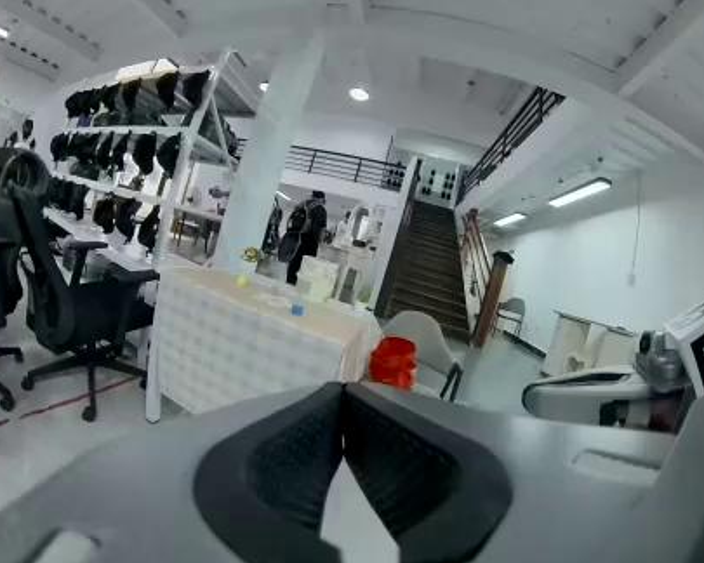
<question>camera to the spot at pixel (247, 271) distance pls
(Unit: centimetres) No need to be exact. Tell me briefly.</question>
<answer>Looks like 134 cm.</answer>
<question>What's the depth to the spot at pixel (266, 285) in centimetres? No need to be exact. Tell me briefly.</question>
<answer>118 cm, roughly.</answer>
<question>How far do you reckon the spot at pixel (574, 160) is from the spot at pixel (266, 285) in centimetres? No need to be exact. Tell me briefly.</question>
<answer>About 343 cm apart.</answer>
<question>depth of the spot at pixel (574, 160)
(Unit: centimetres) No need to be exact. Answer in a sentence.</question>
<answer>That's 230 cm.</answer>
<question>Estimate how far from the lens the spot at pixel (367, 259) is. (Unit: centimetres) No need to be exact. Tell me briefly.</question>
<answer>365 cm, roughly.</answer>
